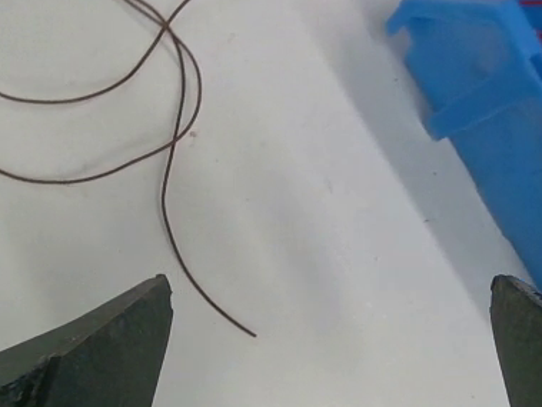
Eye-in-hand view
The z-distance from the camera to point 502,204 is 31.9 centimetres.
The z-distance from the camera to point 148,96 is 31.6 centimetres.
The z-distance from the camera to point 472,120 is 28.8 centimetres.
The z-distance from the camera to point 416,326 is 32.1 centimetres.
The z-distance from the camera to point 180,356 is 30.1 centimetres.
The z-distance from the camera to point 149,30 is 32.1 centimetres.
